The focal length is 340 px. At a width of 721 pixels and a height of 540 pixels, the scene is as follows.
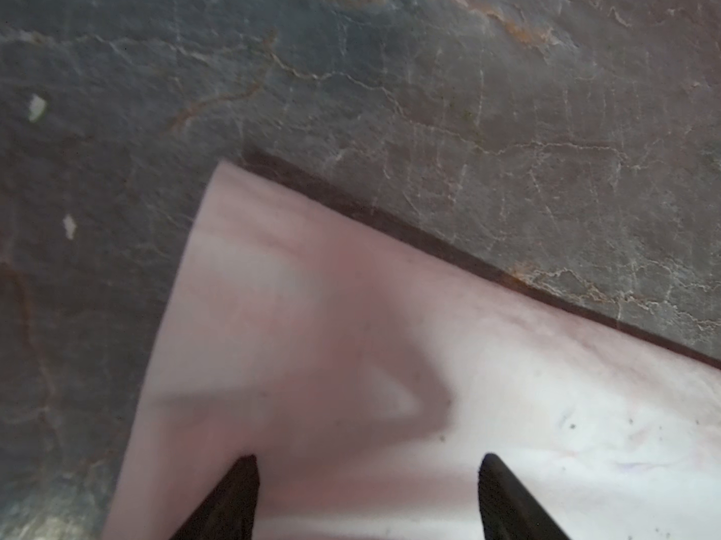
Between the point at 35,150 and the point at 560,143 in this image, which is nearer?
the point at 35,150

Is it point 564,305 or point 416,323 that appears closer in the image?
point 416,323

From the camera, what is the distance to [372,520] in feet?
0.34

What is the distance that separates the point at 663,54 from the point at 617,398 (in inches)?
6.64

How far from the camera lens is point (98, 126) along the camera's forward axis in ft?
0.31

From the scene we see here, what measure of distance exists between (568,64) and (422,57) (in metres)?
0.08

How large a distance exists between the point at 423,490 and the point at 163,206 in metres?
0.11

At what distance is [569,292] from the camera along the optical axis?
14.4 cm

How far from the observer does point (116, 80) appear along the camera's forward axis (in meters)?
0.10

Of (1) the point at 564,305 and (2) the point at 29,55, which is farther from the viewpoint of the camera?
(1) the point at 564,305

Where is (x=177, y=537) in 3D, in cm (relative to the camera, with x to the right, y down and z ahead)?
(-3.6, 4.9, 6.6)

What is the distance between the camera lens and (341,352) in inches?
4.21

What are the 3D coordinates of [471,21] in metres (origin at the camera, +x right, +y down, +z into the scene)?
(0.045, -0.093, 0.138)

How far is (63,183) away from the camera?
0.297 feet

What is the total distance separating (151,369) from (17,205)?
50 mm

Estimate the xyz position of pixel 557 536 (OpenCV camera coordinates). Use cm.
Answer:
(3.8, 4.8, 6.4)

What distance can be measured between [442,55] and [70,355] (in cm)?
15.0

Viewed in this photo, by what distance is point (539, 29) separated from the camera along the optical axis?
0.15 m

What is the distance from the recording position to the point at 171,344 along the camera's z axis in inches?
3.72

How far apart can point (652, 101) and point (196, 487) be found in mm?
249

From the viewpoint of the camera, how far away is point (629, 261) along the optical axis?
6.20 inches
